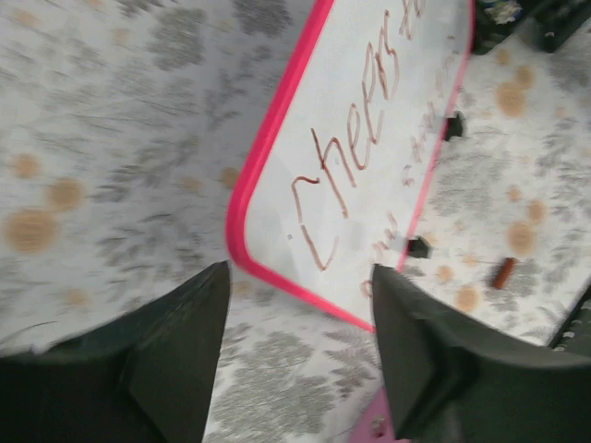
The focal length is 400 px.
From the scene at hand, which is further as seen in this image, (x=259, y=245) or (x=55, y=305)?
(x=55, y=305)

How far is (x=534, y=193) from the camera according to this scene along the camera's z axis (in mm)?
477

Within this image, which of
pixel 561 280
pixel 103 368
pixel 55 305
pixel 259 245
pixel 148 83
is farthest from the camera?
pixel 561 280

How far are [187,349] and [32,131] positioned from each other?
1.107ft

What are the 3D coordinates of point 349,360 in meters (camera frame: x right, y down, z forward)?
(0.054, 0.139, 0.394)

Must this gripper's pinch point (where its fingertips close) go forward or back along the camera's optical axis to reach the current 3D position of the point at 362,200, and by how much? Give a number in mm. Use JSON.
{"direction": "forward", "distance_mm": 109}

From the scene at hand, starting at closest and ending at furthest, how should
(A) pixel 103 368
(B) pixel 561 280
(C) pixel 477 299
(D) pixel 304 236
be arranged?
1. (A) pixel 103 368
2. (D) pixel 304 236
3. (C) pixel 477 299
4. (B) pixel 561 280

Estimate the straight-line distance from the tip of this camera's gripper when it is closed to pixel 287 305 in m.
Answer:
0.242

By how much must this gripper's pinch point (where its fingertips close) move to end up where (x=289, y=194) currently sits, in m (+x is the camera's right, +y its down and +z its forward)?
(-0.004, -0.032, 0.023)

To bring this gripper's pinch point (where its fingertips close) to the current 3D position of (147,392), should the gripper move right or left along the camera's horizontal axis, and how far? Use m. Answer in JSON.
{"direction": "left", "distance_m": 0.029}

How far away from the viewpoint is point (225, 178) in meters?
0.382

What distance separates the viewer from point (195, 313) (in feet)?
0.339

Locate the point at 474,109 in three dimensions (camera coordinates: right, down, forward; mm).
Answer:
(213, -134, 468)

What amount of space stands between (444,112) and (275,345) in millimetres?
297

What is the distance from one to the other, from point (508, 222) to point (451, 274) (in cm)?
10.2

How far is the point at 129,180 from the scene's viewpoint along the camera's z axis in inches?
14.20

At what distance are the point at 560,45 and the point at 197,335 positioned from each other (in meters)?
0.591

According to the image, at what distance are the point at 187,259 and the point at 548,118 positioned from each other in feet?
1.545

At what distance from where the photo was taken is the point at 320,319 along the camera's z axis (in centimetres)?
39.0

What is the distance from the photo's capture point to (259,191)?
0.153 meters

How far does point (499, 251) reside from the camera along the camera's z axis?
454 mm

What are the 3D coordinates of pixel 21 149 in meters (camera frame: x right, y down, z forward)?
(-0.234, -0.062, 0.342)

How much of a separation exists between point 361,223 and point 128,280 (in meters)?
0.215

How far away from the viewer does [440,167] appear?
1.465 feet

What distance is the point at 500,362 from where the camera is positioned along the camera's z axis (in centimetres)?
5.8

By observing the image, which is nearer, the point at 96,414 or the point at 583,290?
the point at 96,414

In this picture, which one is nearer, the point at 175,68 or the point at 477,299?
the point at 175,68
